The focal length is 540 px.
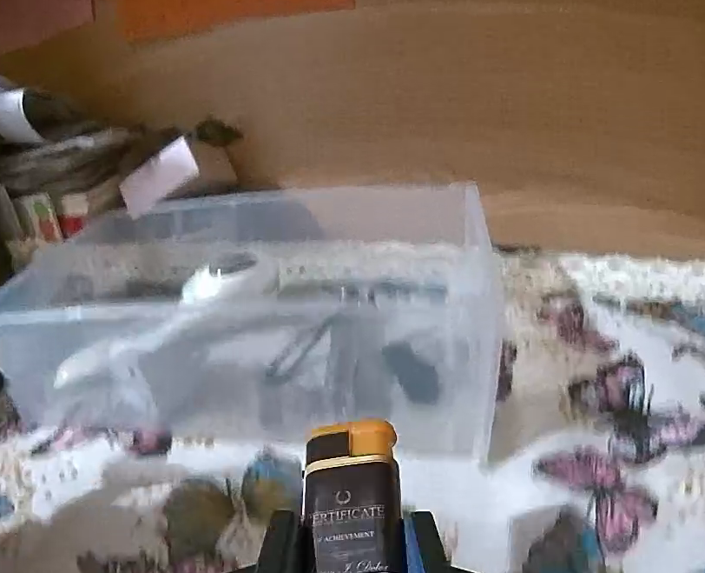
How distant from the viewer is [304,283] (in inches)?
15.14

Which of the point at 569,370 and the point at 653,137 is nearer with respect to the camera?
the point at 569,370

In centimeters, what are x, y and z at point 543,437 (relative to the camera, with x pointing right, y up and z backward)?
(8.6, -6.5, -22.2)

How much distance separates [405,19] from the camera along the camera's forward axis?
38.2 cm

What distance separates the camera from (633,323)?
0.301 meters

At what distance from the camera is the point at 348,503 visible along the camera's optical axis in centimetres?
11.2

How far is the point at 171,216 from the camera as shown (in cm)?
36.2

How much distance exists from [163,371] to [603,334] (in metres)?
0.243

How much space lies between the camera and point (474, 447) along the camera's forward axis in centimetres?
21.1

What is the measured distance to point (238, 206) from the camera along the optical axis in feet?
1.151

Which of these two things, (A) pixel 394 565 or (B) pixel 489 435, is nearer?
(A) pixel 394 565

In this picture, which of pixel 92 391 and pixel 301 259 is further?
pixel 301 259

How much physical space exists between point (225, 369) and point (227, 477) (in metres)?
0.047

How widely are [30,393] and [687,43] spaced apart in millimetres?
506

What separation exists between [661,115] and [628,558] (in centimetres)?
34.6

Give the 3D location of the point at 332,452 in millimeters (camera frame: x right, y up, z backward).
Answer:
(-5, -40, -126)

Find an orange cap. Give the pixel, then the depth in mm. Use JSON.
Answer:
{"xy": [373, 438], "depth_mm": 128}

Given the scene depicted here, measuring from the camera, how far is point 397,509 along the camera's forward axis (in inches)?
4.38

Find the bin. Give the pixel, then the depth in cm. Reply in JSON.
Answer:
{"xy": [447, 241], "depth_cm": 35.8}
